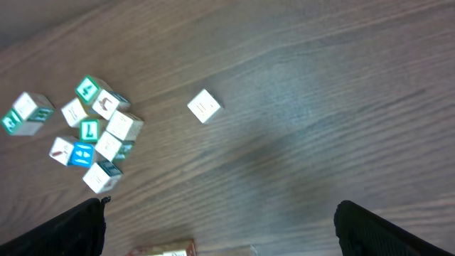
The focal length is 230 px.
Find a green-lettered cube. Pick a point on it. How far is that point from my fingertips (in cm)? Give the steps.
Where the fingertips would meet: pixel (224, 211), depth ≈ 9.5 cm
Green-lettered cube: pixel (92, 84), depth ≈ 30.9 cm
Ahead = object depth - fingertip depth = 30.9 - 9.5 = 21.4 cm
Right of the fingertips ≈ -17.9 cm
Down from the fingertips ≈ -9.2 cm
Straight-line distance = sqrt(ahead^2 + right^2 + down^2) = sqrt(21.4^2 + (-17.9)^2 + (-9.2)^2) = 29.4 cm
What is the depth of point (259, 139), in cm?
29.4
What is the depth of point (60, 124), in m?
0.35
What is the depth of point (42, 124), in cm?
35.6
